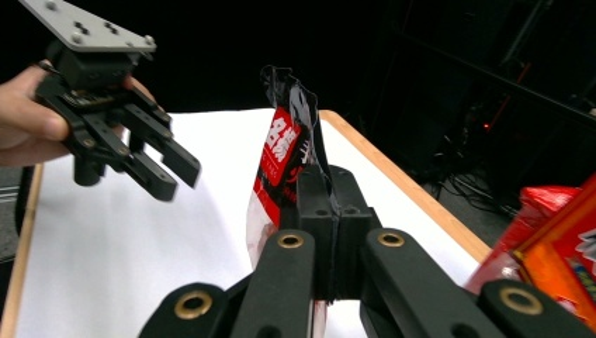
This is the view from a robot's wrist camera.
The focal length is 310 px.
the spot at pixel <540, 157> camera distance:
139.0 cm
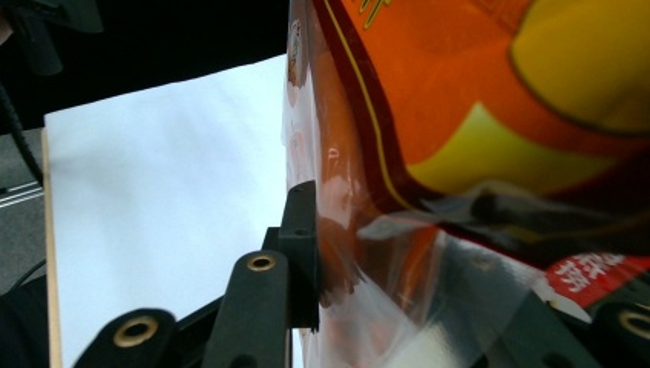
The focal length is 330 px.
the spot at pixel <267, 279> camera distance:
6.8 cm
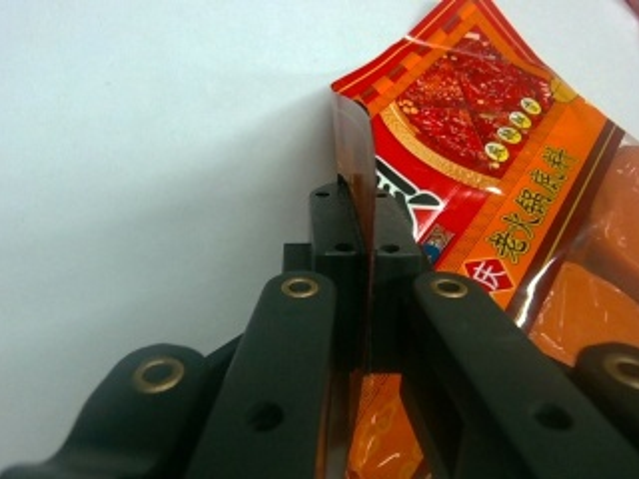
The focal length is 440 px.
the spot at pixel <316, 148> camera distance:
13.4 cm
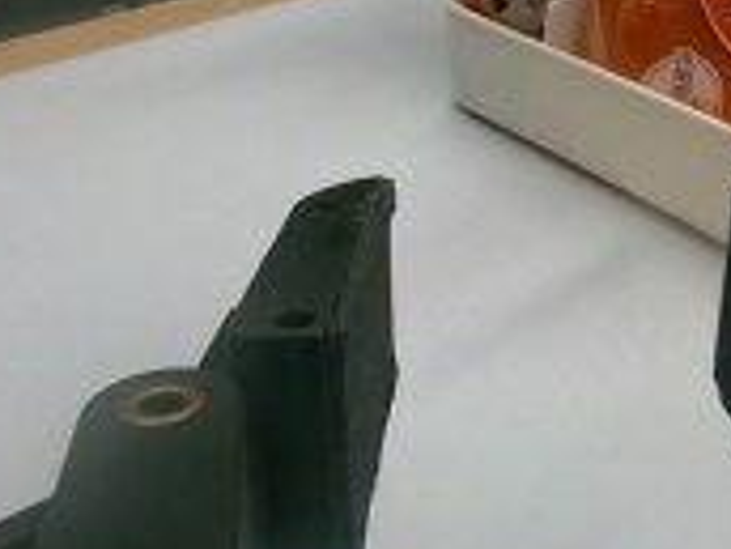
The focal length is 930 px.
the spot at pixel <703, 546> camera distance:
23.0 cm
